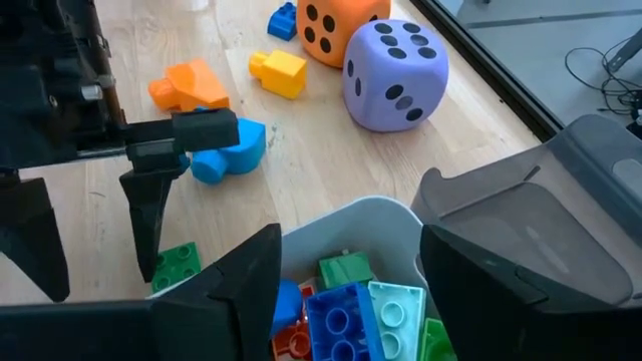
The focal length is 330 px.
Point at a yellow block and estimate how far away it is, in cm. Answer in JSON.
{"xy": [279, 69], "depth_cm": 31.8}
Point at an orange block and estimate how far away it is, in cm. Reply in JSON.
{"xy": [189, 85], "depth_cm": 29.0}
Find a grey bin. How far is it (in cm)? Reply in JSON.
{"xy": [386, 223], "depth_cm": 19.9}
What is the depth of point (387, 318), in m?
0.173
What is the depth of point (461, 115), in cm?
35.7
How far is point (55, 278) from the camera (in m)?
0.182
